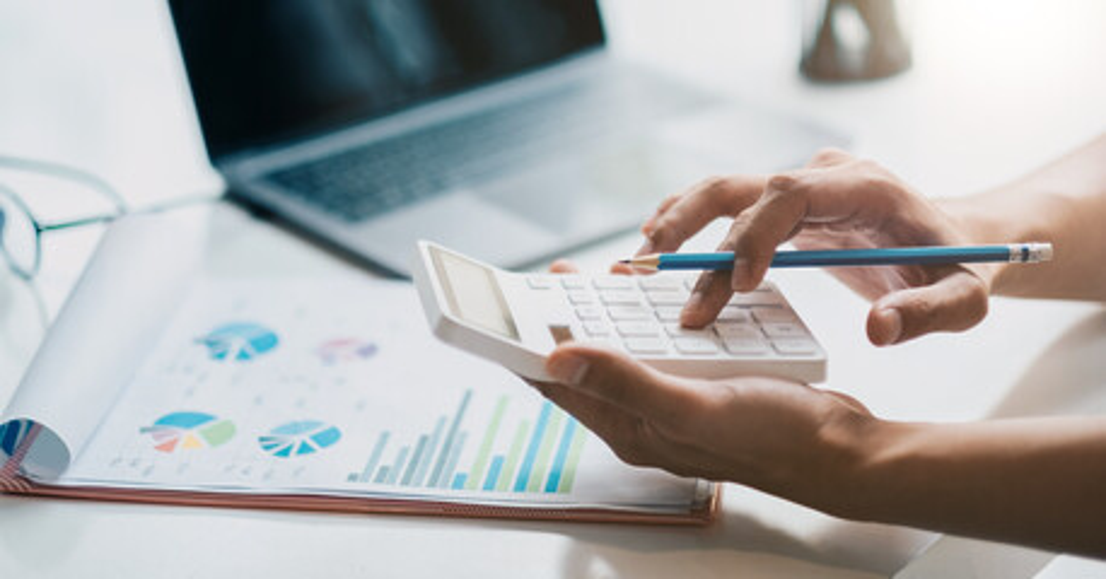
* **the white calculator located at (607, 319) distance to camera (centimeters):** 72.4
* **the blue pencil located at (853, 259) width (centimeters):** 0.6
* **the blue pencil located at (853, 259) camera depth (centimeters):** 73.1
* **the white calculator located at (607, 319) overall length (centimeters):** 16.3
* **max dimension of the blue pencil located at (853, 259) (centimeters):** 17.3
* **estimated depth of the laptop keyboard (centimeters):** 103.2
